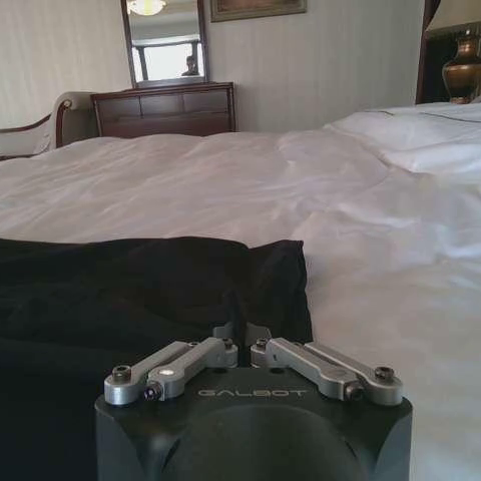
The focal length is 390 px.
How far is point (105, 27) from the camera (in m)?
3.406
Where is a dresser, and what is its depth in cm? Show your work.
Position in the image: (198, 109)
Edges: (96, 119), (234, 106)
Span in pixels = sqrt((234 - 96)**2 + (119 - 106)**2) = 139 px
Actual span ~ 113.9 cm
Distance from the camera = focal length * actual span / span in pixels = 390 * 113.9 / 139 = 319.6 cm
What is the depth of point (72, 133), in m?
3.164
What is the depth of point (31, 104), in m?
3.699
